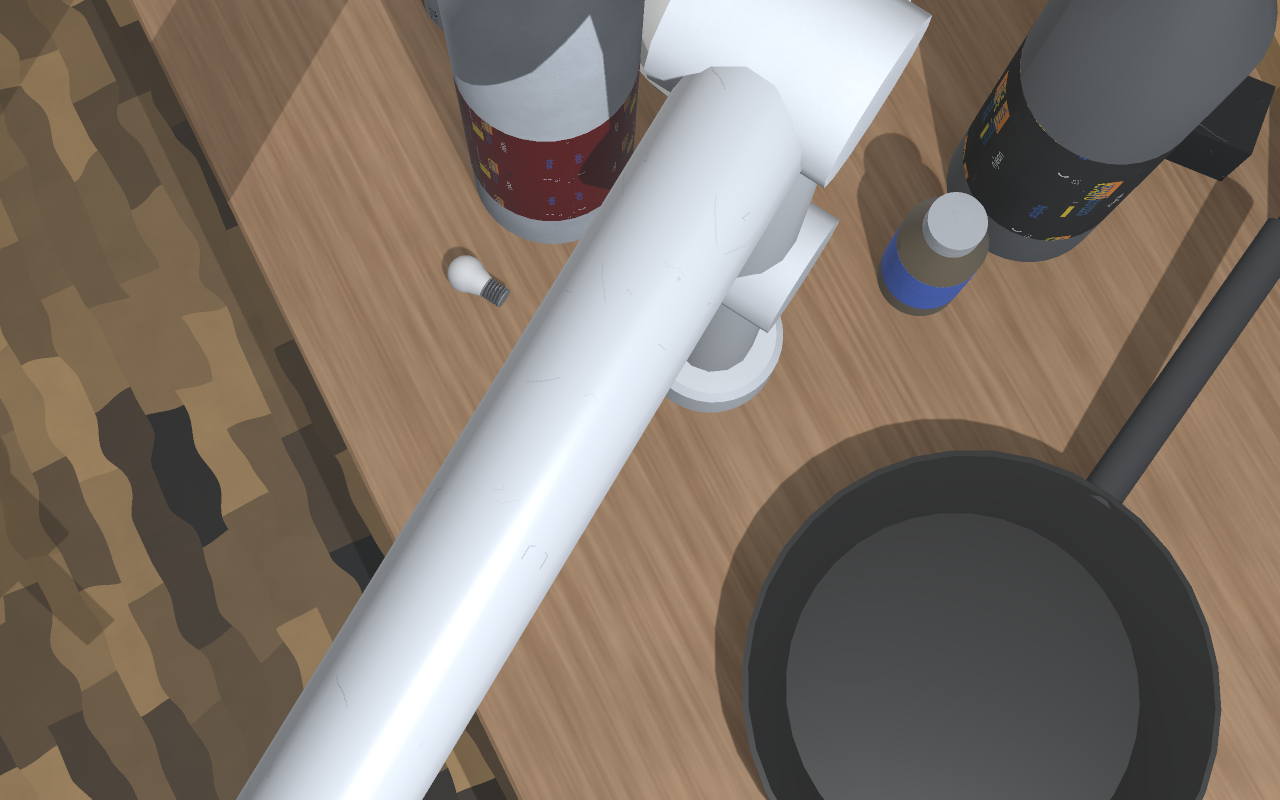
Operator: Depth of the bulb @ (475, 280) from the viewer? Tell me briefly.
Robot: The depth is 85.1 cm.
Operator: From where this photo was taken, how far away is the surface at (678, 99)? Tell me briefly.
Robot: Around 44.3 cm.
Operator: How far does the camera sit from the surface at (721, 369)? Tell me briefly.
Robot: Approximately 82.4 cm.
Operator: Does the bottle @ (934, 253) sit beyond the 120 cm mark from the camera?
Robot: Nope
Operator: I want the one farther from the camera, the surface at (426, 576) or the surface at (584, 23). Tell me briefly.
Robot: It's the surface at (584, 23).
